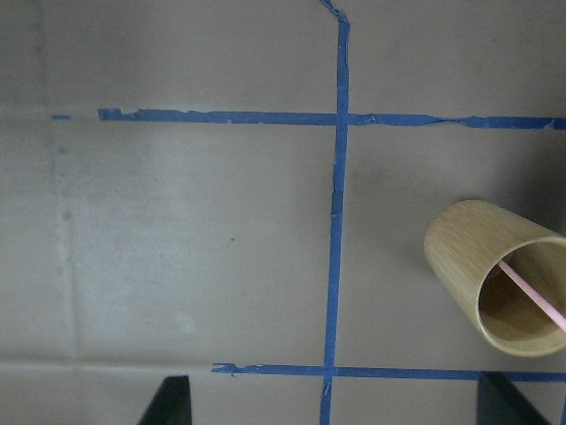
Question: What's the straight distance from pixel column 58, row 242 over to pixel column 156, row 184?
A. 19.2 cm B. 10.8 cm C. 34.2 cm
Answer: B

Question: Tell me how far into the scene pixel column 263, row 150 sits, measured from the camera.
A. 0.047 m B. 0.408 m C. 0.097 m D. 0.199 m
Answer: B

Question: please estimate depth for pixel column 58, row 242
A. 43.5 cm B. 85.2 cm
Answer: A

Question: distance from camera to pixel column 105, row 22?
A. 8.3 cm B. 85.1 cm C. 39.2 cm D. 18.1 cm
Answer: C

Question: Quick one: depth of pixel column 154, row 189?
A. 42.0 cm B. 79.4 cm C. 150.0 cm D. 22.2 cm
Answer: A

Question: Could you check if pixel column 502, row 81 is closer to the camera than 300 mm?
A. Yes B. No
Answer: B

